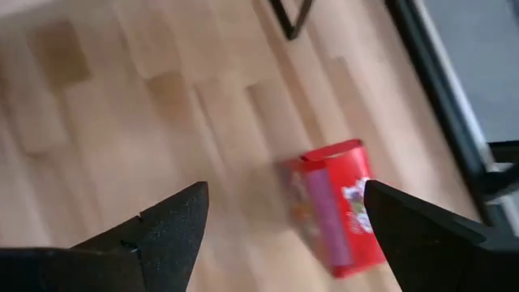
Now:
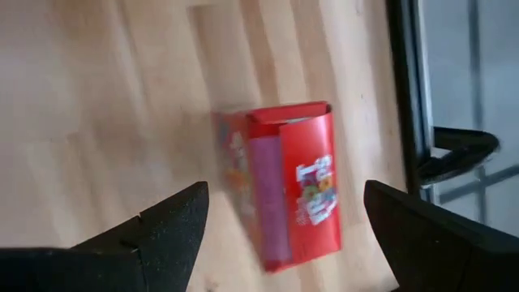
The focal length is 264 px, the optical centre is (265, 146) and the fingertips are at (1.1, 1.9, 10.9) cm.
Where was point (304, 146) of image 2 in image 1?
[346, 171]
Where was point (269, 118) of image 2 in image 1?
[316, 156]
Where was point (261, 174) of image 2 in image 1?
[317, 198]
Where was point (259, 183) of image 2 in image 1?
[317, 205]
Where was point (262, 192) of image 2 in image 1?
[320, 212]
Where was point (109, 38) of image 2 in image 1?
[192, 118]
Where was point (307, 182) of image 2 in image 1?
[354, 200]
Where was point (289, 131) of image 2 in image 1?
[332, 162]
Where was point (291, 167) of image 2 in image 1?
[338, 189]
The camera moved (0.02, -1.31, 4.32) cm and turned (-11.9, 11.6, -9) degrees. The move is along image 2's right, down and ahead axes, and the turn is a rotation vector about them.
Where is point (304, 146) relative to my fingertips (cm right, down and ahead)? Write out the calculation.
In image 1: (346, 171)
Lens distortion: small
Without the rotation = (346, 171) rotated by (11.9, -11.6, 9) degrees = (290, 124)
Disparity in y = 124 − 146 = -22 px
Pixels from centre = 124 − 146 = -22 px
Depth = (focal length × move down − pixels from centre × move ahead) ÷ disparity = (264 × (-1.31) − (-22) × 4.32) ÷ (-22) = (-345.84 − (-95.04)) ÷ (-22) = -250.8 ÷ (-22) = 11.4 cm
Right of the camera = (x − centre x) × depth ÷ focal length = (304 − 265) × 11.4 ÷ 264 = 1.7 cm
Down from the camera = (y − centre y) × depth ÷ focal length = (146 − 146) × 11.4 ÷ 264 = 0.0 cm
From the fingertips = (right, down, depth) − fingertips = (1.7, 0.0, 11.4) − (1.1, 1.9, 10.9) = (0.6, -1.9, 0.5) cm
If I closed now, would that point be between the fingertips? maybe
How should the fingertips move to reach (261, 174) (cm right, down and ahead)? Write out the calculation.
In image 1: (317, 198)
Lens distortion: small
Without the rotation = (317, 198) rotated by (11.9, -11.6, 9) degrees = (258, 145)
Disparity in y = 145 − 174 = -29 px
Pixels from centre = 145 − 146 = -1 px
Depth = (focal length × move down − pixels from centre × move ahead) ÷ disparity = (264 × (-1.31) − (-1) × 4.32) ÷ (-29) = (-345.84 − (-4.32)) ÷ (-29) = -341.52 ÷ (-29) = 11.8 cm
Right of the camera = (x − centre x) × depth ÷ focal length = (261 − 265) × 11.8 ÷ 264 = -0.2 cm
Down from the camera = (y − centre y) × depth ÷ focal length = (174 − 146) × 11.8 ÷ 264 = 1.3 cm
From the fingertips = (right, down, depth) − fingertips = (-0.2, 1.3, 11.8) − (1.1, 1.9, 10.9) = (-1.3, -0.6, 0.9) cm
If I closed now, would that point be between the fingertips? maybe
